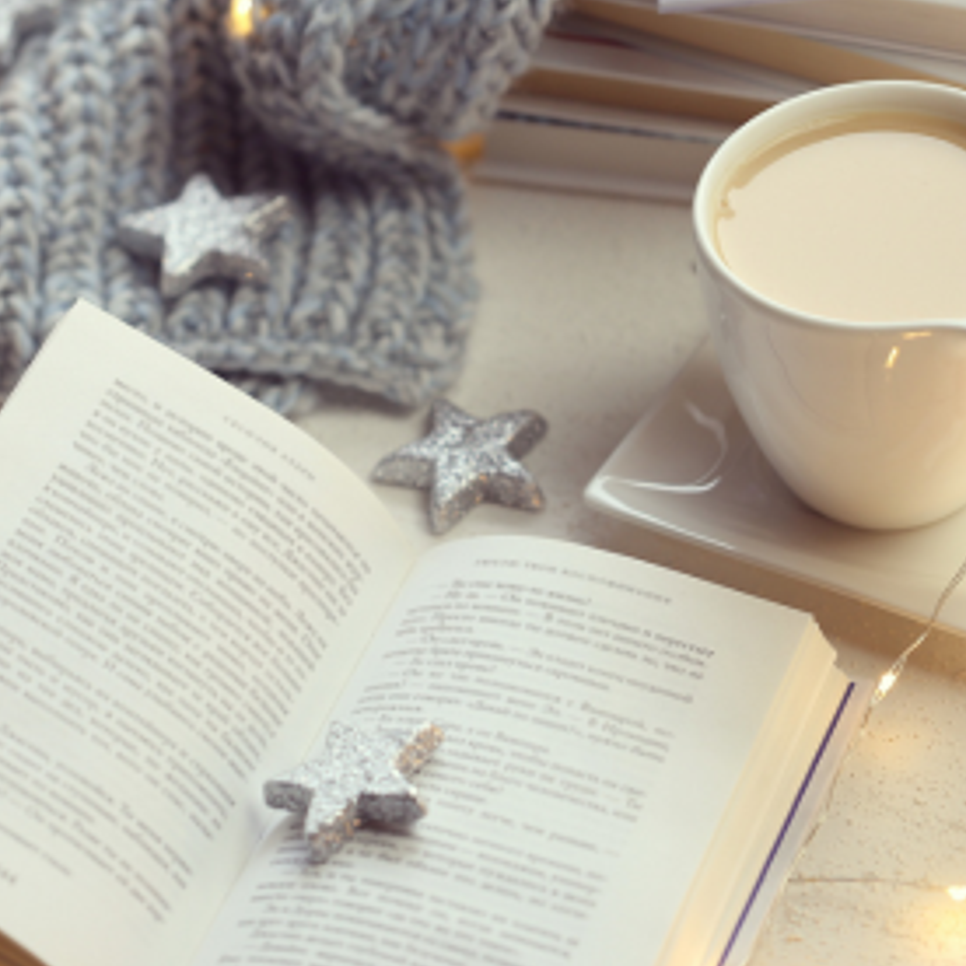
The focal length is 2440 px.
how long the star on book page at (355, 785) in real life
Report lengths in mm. 42 millimeters
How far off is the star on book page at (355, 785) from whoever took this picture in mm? 568 millimeters
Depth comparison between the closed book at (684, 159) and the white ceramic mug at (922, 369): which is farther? the closed book
